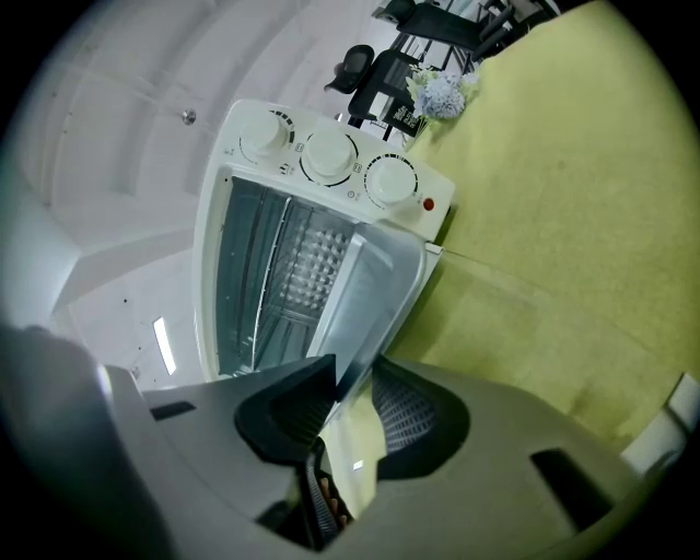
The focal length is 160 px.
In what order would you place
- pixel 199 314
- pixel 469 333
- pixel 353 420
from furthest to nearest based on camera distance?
pixel 353 420
pixel 199 314
pixel 469 333

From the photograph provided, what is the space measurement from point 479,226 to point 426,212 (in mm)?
56

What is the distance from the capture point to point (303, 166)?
0.13m

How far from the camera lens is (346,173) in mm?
136

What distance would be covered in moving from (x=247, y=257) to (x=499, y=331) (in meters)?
0.30

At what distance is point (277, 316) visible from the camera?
1.431ft

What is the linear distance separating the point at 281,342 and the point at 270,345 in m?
0.03

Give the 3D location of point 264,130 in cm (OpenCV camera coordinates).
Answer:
(-7.9, -13.2, 11.1)

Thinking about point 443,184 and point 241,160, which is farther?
point 443,184

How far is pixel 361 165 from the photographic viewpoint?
135mm

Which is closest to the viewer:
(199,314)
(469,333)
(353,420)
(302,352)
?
(469,333)

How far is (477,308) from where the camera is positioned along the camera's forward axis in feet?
0.38

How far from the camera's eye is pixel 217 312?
190mm

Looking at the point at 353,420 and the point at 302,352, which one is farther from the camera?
the point at 302,352

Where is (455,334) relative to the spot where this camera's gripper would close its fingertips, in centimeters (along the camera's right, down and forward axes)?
(9.9, -0.2, 2.2)

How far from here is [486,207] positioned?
0.432ft

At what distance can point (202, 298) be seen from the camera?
0.16m

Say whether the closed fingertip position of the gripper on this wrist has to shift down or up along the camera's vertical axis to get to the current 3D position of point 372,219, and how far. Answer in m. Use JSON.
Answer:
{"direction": "up", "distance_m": 0.109}

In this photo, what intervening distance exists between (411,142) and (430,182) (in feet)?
1.35

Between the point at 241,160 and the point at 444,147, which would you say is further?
the point at 444,147

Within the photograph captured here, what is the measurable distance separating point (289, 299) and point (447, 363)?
41.8 centimetres

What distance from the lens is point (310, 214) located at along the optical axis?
0.38 m

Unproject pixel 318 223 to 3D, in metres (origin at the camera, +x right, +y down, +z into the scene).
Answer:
(-0.080, -0.130, 0.392)

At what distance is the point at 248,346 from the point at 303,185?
0.33 meters

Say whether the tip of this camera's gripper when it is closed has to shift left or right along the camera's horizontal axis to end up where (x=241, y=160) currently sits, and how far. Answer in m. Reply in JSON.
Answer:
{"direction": "left", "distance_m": 0.097}

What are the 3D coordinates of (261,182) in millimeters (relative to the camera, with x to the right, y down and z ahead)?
(-86, -91, 137)

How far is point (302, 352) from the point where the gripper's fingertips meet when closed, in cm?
29.9
